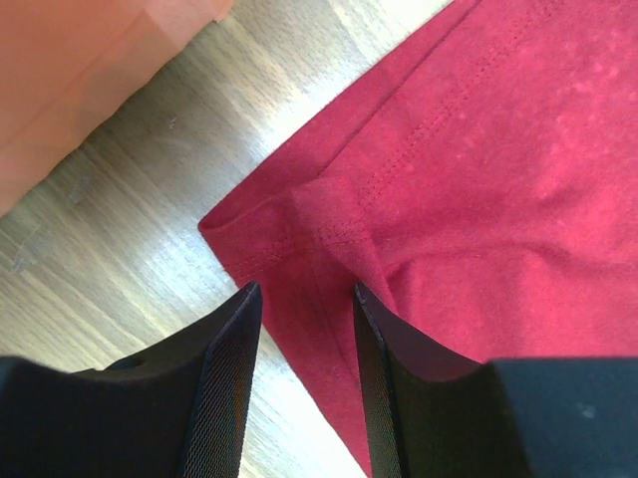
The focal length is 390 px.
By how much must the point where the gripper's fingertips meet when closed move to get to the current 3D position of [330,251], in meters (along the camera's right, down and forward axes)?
(0.010, -0.016, 0.011)

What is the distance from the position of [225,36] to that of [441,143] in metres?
0.101

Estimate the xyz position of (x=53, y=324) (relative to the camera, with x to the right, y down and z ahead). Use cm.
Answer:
(-11.9, 3.6, 17.1)

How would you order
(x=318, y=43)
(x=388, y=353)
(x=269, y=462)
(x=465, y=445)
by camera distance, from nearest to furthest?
(x=465, y=445) → (x=388, y=353) → (x=318, y=43) → (x=269, y=462)

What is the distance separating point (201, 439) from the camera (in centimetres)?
7.4

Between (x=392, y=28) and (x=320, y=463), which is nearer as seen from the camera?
(x=392, y=28)

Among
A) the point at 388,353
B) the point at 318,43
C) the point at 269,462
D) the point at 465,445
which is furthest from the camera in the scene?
the point at 269,462

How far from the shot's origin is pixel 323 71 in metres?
0.163

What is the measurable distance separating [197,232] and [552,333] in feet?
0.554

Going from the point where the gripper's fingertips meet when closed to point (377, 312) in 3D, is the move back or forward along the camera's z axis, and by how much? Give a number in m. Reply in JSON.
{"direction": "back", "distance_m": 0.037}

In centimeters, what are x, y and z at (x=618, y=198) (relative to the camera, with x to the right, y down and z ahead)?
(13.5, -2.0, 17.5)

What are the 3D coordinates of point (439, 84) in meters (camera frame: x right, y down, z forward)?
(0.050, -0.068, 0.164)

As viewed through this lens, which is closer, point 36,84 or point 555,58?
point 36,84

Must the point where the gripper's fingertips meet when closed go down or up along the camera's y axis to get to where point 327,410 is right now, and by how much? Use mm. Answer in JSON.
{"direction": "down", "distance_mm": 59}

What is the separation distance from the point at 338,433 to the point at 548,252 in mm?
128

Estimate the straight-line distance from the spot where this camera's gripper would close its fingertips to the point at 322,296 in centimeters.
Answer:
1.9

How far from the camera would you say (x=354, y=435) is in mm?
183

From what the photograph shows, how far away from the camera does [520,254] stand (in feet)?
0.577

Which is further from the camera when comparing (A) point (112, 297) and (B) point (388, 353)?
(A) point (112, 297)

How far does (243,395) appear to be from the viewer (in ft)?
0.366

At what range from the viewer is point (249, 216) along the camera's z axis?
162 millimetres

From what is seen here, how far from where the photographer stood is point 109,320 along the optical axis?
172 millimetres

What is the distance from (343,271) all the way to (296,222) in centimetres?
2.8

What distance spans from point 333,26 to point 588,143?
0.403 feet

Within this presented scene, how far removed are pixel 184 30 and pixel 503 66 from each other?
0.129 m

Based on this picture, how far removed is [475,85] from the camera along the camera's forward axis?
166 mm

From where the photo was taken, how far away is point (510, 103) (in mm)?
168
